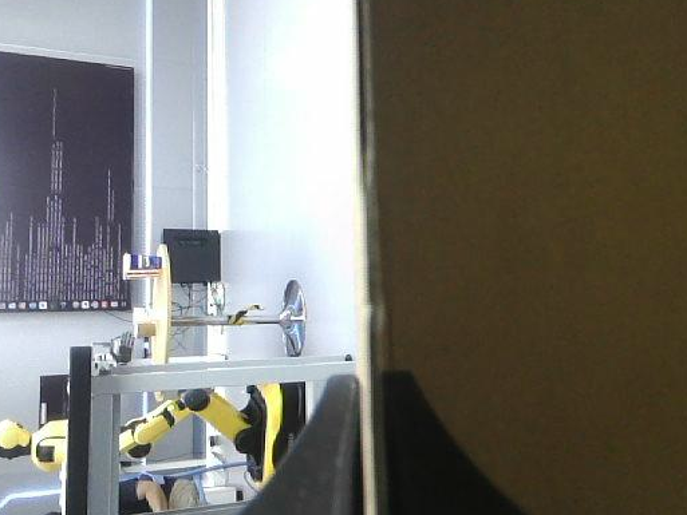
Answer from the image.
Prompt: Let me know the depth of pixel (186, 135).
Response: about 519 cm

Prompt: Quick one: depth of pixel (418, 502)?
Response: about 8 cm

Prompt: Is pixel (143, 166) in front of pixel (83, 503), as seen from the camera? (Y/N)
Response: N

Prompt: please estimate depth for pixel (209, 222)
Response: about 521 cm

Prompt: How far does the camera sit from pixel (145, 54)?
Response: about 507 cm

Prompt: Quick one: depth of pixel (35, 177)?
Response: about 485 cm

